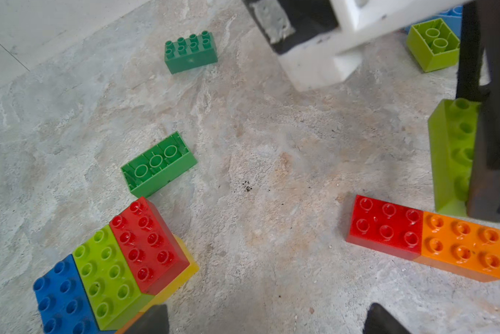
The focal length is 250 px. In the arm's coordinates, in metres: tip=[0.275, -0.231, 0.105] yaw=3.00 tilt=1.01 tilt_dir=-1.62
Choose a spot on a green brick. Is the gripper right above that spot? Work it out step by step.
Green brick: pixel (189, 54)
Where the gripper would land: (286, 317)
Offset right in the image ~ -0.105 m
Offset up in the image ~ 0.263 m
Image right, in the arm's axes = (cos(yaw), sin(yaw)) = (cos(3.00), sin(3.00)) = (-0.990, 0.141)
Image up, in the arm's axes = (-sin(yaw), cos(yaw)) = (-0.141, -0.990)
Move = offset right * image right + offset up * image up = -0.105 * (-0.990, 0.141) + 0.263 * (-0.141, -0.990) = (0.067, -0.275) m
New position = tip + move = (0.275, -0.231) + (0.067, -0.275) = (0.342, -0.506) m
Distance to move = sqrt(0.067**2 + (-0.275)**2) = 0.283 m
Lined up (within 0.02 m)? 0.283 >= 0.02, so no
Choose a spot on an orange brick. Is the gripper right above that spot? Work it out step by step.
Orange brick: pixel (462, 249)
Where the gripper would land: (286, 317)
Offset right in the image ~ 0.120 m
Offset up in the image ~ 0.036 m
Image right, in the arm's axes = (cos(yaw), sin(yaw)) = (cos(3.00), sin(3.00)) = (-0.990, 0.141)
Image up, in the arm's axes = (-sin(yaw), cos(yaw)) = (-0.141, -0.990)
Move = offset right * image right + offset up * image up = 0.120 * (-0.990, 0.141) + 0.036 * (-0.141, -0.990) = (-0.124, -0.019) m
New position = tip + move = (0.275, -0.231) + (-0.124, -0.019) = (0.151, -0.250) m
Distance to move = sqrt((-0.124)**2 + (-0.019)**2) = 0.125 m
Lined up (within 0.02 m)? 0.125 >= 0.02, so no
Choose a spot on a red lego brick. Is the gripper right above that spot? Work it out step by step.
Red lego brick: pixel (387, 225)
Where the gripper would land: (286, 317)
Offset right in the image ~ 0.076 m
Offset up in the image ~ 0.054 m
Image right, in the arm's axes = (cos(yaw), sin(yaw)) = (cos(3.00), sin(3.00)) = (-0.990, 0.141)
Image up, in the arm's axes = (-sin(yaw), cos(yaw)) = (-0.141, -0.990)
Move = offset right * image right + offset up * image up = 0.076 * (-0.990, 0.141) + 0.054 * (-0.141, -0.990) = (-0.083, -0.043) m
New position = tip + move = (0.275, -0.231) + (-0.083, -0.043) = (0.192, -0.274) m
Distance to move = sqrt((-0.083)**2 + (-0.043)**2) = 0.093 m
Lined up (within 0.02 m)? 0.093 >= 0.02, so no
